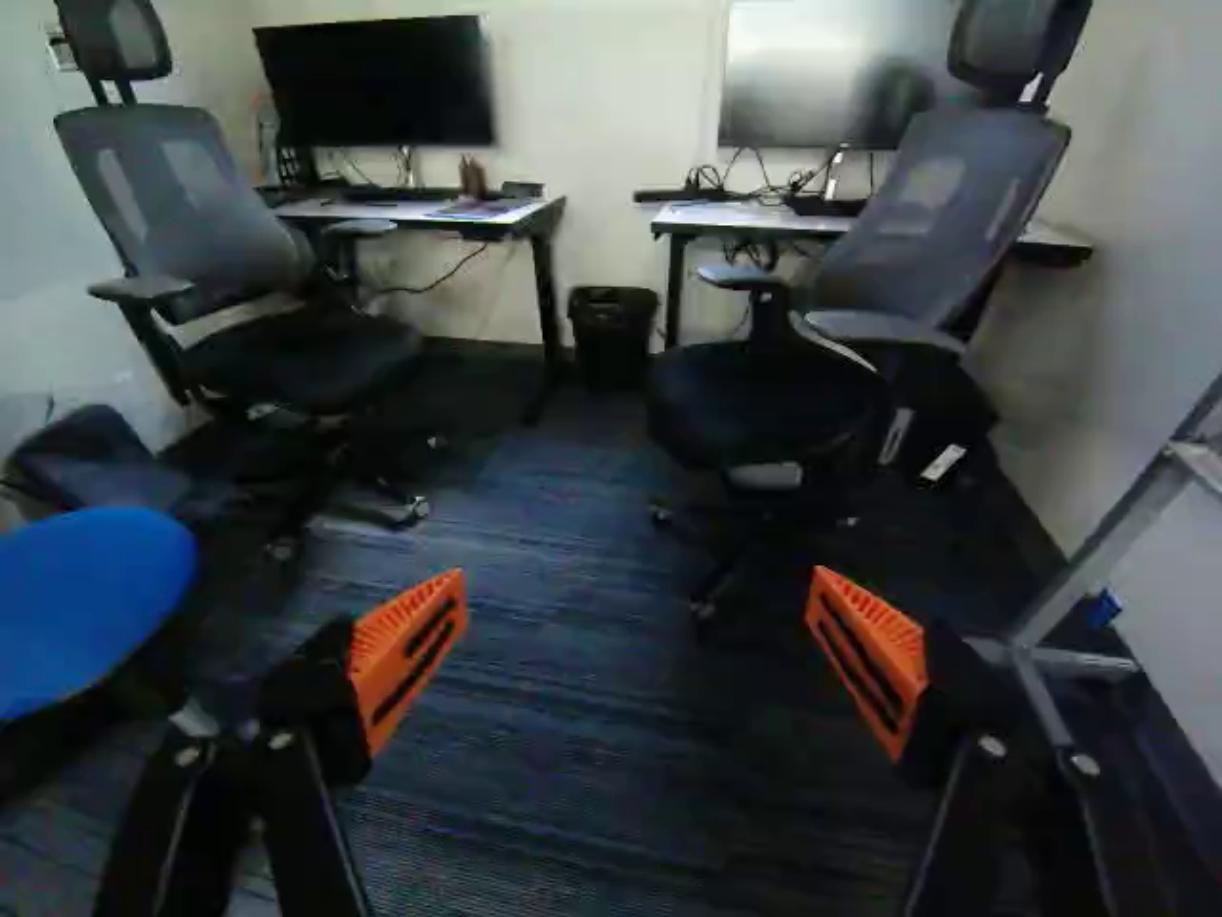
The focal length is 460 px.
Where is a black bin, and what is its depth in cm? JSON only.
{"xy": [613, 341], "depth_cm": 194.4}
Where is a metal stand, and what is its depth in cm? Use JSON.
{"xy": [1119, 537], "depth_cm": 74.8}
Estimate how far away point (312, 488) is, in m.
1.43
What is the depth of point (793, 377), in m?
1.03
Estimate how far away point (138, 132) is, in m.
0.97
